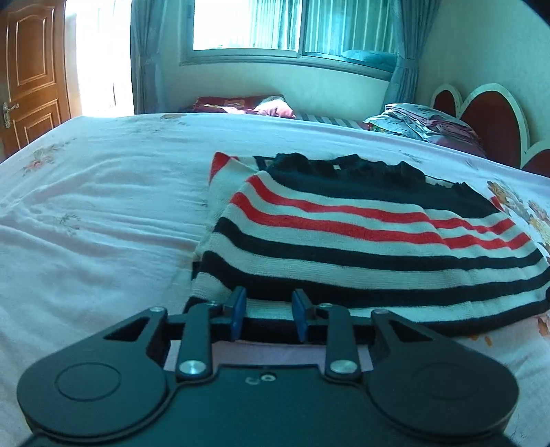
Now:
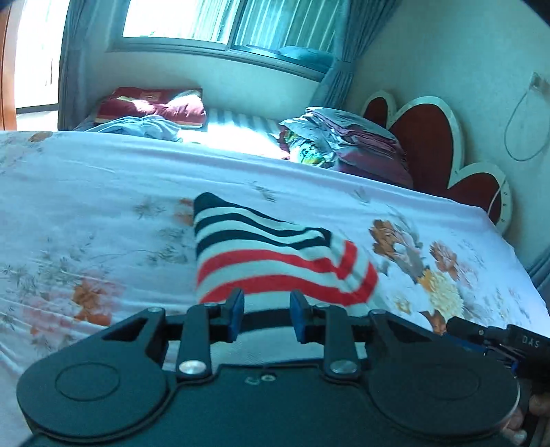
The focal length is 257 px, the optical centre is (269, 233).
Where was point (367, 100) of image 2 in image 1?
[434, 94]
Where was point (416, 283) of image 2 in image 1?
[529, 224]
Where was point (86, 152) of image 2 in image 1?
[240, 125]
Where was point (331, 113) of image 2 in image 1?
[411, 107]
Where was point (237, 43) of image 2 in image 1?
[307, 50]
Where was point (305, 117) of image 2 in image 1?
[386, 113]
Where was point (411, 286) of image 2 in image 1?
[527, 226]
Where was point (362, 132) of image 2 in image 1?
[443, 121]
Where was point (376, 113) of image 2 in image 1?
[444, 105]
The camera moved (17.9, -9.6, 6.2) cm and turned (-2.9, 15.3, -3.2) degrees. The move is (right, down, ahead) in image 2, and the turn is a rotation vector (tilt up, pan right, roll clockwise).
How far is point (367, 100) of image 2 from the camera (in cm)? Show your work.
Match in image 1: (434, 94)
Lens distortion: too large to triangulate
Estimated depth ≈ 174.7 cm
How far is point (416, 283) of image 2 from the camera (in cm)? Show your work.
Match in image 1: (529, 224)
Lens distortion: too large to triangulate
Estimated depth ≈ 38.0 cm
